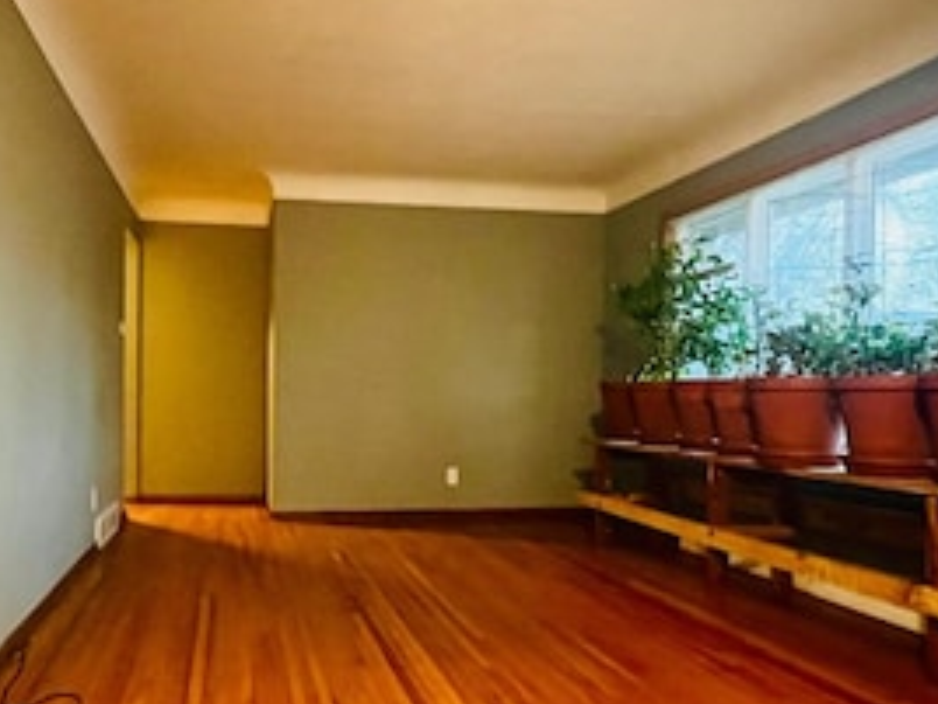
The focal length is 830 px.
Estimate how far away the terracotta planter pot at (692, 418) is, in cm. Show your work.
Opposite edges: (690, 378), (698, 449)
Physical span ~ 32.6 cm
Apparent span = sqrt((698 - 690)**2 + (449 - 378)**2) = 71 px
Distance from the camera = focal length * physical span / apparent span = 830 * 32.6 / 71 = 381.1 cm
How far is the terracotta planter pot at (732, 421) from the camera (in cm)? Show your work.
Opposite edges: (727, 378), (736, 455)
Physical span ~ 32.9 cm
Apparent span = sqrt((736 - 727)**2 + (455 - 378)**2) = 78 px
Distance from the camera = focal length * physical span / apparent span = 830 * 32.9 / 78 = 350.1 cm
